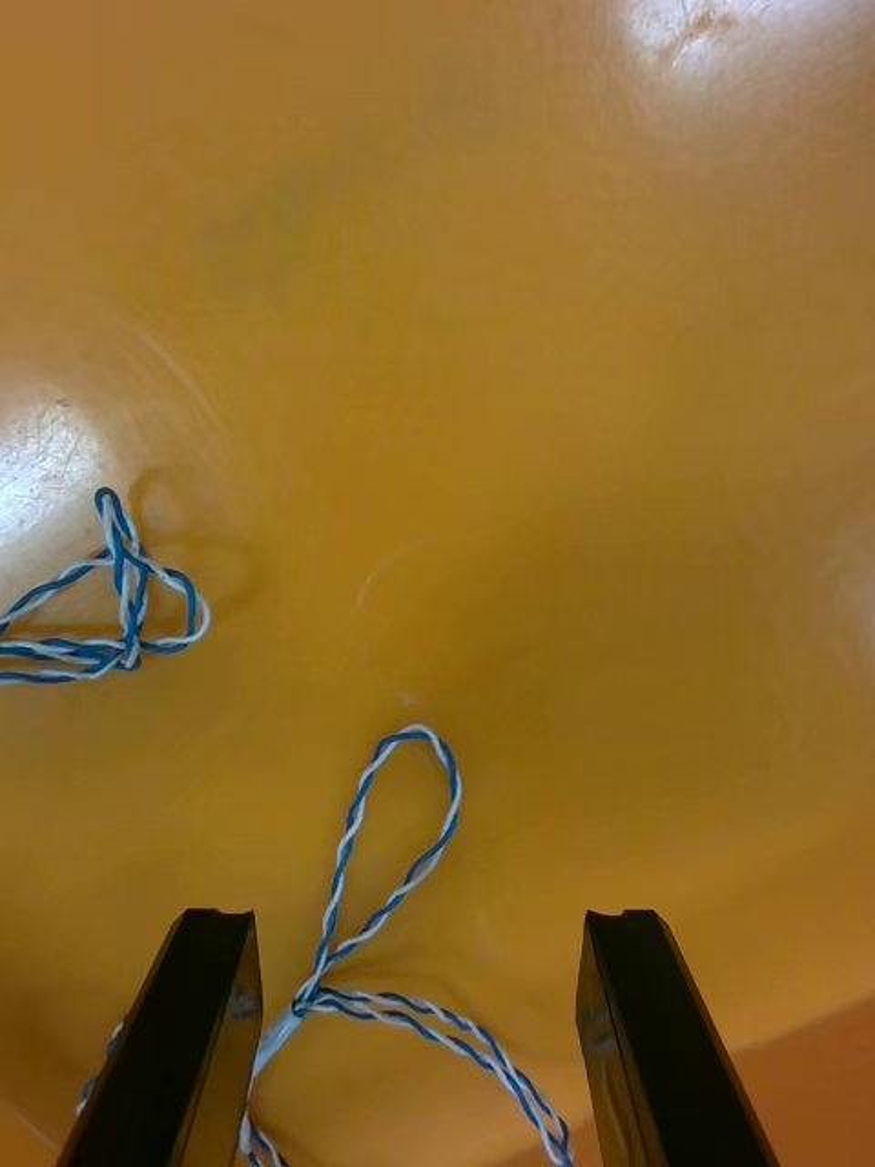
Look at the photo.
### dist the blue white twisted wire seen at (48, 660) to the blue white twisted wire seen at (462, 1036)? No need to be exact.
about 12 centimetres

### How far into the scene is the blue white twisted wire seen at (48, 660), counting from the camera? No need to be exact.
about 13 centimetres

